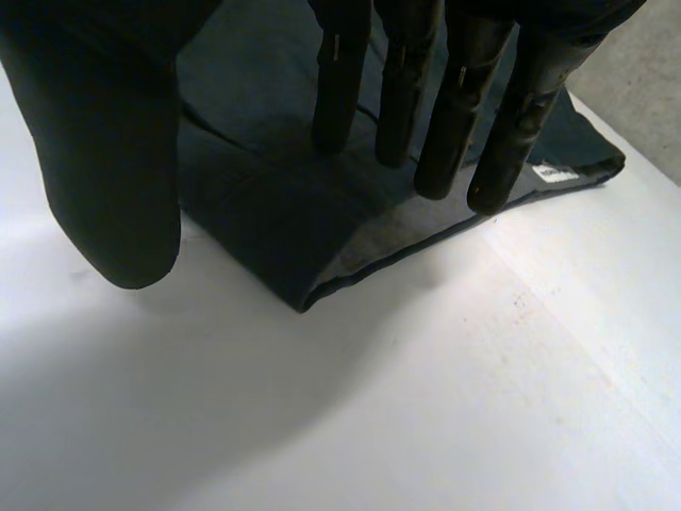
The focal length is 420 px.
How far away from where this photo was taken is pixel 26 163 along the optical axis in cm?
12.3

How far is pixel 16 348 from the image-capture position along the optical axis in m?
0.093

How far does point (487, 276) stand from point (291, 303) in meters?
0.108

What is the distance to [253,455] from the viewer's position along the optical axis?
0.332 feet

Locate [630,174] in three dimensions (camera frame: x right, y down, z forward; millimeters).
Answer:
(341, -91, 482)

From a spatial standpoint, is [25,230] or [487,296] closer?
[25,230]

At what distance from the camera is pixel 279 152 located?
170 millimetres

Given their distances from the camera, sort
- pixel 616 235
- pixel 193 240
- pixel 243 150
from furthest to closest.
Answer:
1. pixel 616 235
2. pixel 243 150
3. pixel 193 240

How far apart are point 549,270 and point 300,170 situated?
15.1 cm

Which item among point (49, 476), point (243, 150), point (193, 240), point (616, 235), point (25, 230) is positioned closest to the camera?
point (49, 476)

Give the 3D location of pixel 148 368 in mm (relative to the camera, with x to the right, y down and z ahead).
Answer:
(-46, 29, 102)

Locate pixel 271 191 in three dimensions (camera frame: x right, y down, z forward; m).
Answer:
(-0.024, -0.022, 0.153)

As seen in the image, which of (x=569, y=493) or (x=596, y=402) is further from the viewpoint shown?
(x=596, y=402)

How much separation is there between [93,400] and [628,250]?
0.350 m

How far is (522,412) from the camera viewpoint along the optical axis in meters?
0.152

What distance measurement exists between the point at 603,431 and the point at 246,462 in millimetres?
148

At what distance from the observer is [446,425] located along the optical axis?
133 mm

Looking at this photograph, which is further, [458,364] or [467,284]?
[467,284]

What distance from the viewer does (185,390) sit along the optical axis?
0.339 ft

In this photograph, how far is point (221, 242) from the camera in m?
0.135

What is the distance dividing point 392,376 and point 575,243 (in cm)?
19.9

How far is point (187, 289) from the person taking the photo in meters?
0.120

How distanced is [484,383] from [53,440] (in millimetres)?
131
